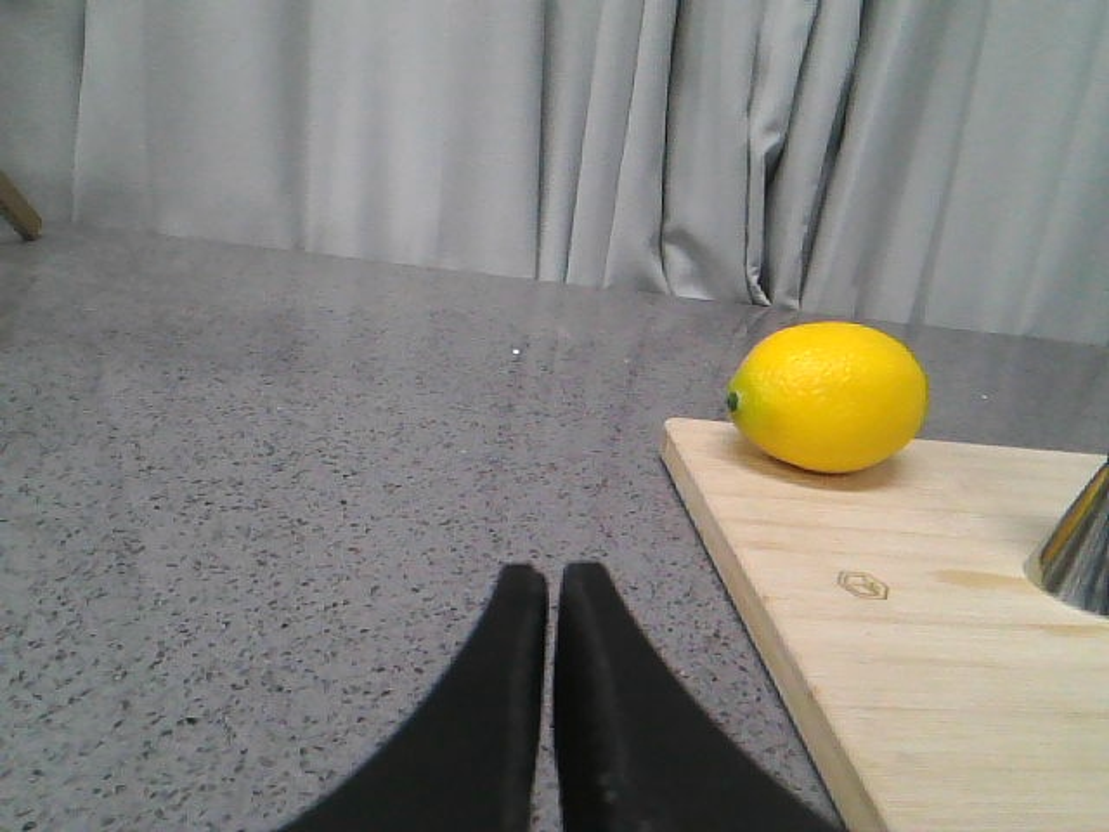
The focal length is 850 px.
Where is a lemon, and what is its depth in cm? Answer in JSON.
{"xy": [829, 394], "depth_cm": 34.9}
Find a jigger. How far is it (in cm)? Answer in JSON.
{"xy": [1071, 562], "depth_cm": 30.7}
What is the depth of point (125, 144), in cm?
67.0
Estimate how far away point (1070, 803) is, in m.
0.213
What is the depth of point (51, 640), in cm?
24.7
